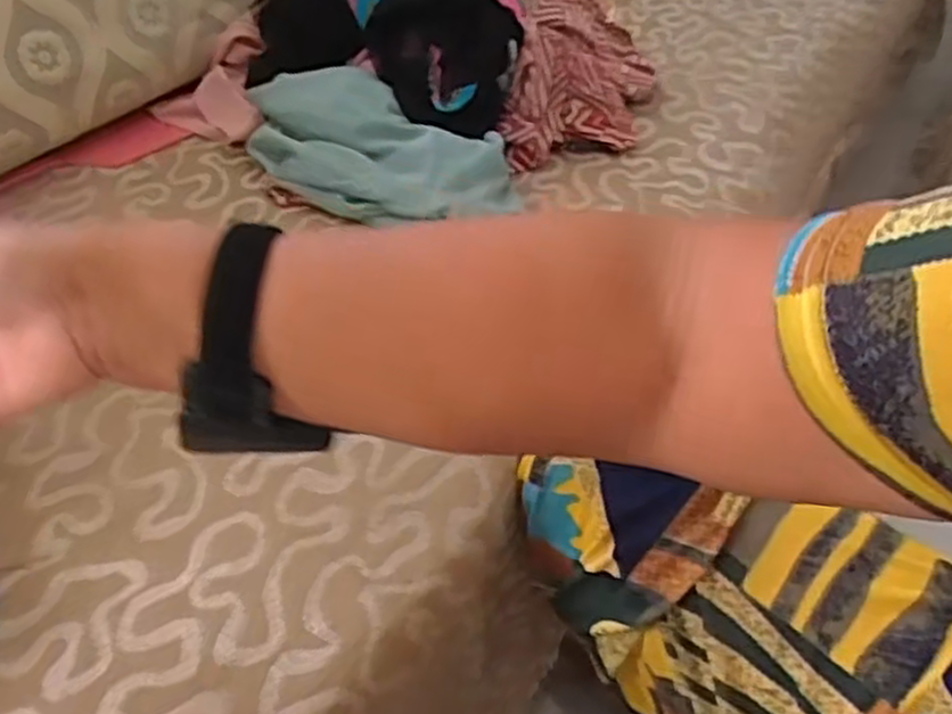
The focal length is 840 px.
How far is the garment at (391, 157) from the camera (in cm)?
69.6
